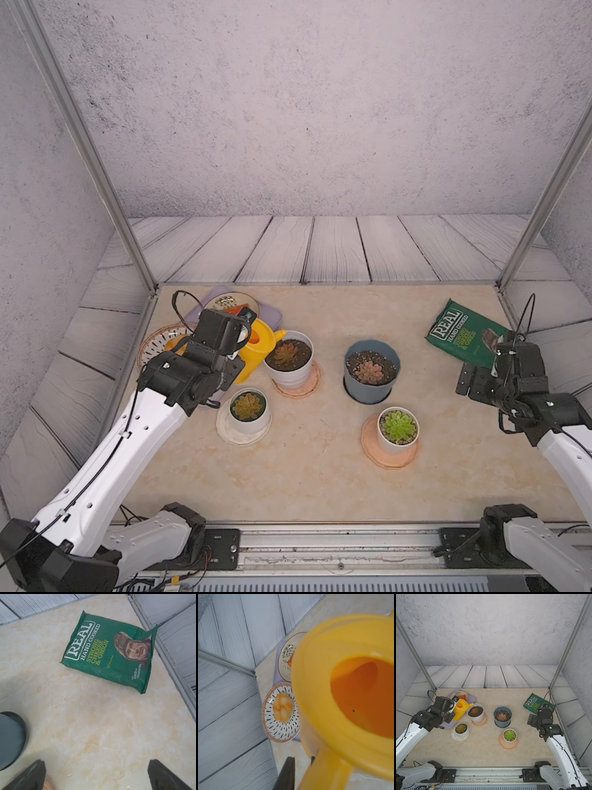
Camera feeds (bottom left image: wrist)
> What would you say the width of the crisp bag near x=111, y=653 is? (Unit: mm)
About 243 millimetres
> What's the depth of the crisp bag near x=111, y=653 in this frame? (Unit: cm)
About 29.9 centimetres
